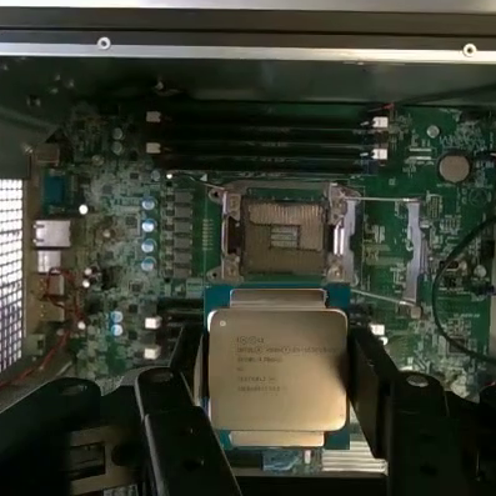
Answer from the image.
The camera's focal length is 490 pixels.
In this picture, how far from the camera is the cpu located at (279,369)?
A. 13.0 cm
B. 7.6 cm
A
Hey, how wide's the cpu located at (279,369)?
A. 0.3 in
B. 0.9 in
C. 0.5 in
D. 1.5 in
D
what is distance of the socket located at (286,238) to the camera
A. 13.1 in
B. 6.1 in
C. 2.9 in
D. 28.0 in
A
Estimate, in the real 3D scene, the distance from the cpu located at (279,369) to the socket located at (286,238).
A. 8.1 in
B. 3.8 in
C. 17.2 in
A
